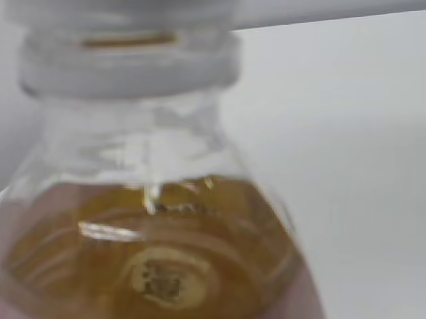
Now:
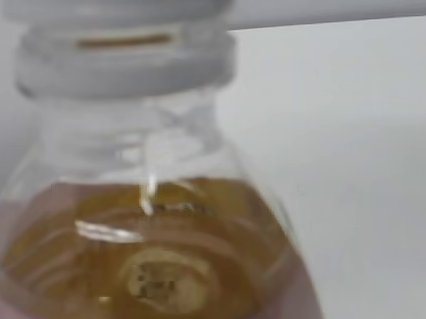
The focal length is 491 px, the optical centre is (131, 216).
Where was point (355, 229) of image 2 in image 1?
[324, 234]
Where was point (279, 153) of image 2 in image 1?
[250, 158]
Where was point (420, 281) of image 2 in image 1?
[387, 284]
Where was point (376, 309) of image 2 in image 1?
[345, 314]
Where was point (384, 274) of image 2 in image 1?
[352, 278]
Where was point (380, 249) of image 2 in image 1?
[348, 253]
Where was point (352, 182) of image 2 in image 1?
[321, 186]
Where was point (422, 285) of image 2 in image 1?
[389, 288]
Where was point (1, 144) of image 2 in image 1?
out of view
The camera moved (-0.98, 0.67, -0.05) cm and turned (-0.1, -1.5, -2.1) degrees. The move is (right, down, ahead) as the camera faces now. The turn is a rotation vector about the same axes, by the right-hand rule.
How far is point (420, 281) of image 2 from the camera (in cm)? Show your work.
In image 1: (387, 284)
Lens distortion: small
With the camera's turn undone = (387, 284) rotated by (0.1, 1.5, 2.1) degrees = (401, 294)
Parallax in x = 401 − 420 = -19 px
Pixels from centre = 401 − 131 = 270 px
Depth = (focal length × move right − pixels from centre × move ahead) ÷ parallax = (491 × (-0.98) − 270 × (-0.05)) ÷ (-19) = (-481.18 − (-13.5)) ÷ (-19) = -467.68 ÷ (-19) = 24.6 cm
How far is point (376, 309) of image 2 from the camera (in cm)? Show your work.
In image 1: (345, 314)
Lens distortion: small
With the camera's turn undone = (345, 314) rotated by (0.1, 1.5, 2.1) degrees = (357, 322)
Parallax in x = 357 − 376 = -19 px
Pixels from centre = 357 − 131 = 226 px
Depth = (focal length × move right − pixels from centre × move ahead) ÷ parallax = (491 × (-0.98) − 226 × (-0.05)) ÷ (-19) = (-481.18 − (-11.3)) ÷ (-19) = -469.88 ÷ (-19) = 24.7 cm
